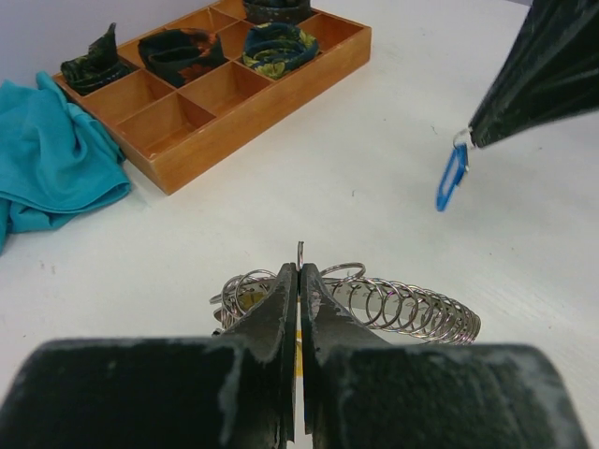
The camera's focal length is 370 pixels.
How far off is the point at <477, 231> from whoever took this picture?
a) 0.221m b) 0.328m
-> b) 0.328m
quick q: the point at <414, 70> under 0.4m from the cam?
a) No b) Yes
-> a) No
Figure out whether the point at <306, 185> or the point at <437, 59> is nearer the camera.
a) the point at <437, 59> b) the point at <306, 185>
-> b) the point at <306, 185>
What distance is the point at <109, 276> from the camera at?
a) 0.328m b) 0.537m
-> a) 0.328m
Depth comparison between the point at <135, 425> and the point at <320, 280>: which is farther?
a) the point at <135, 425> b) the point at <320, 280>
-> b) the point at <320, 280>
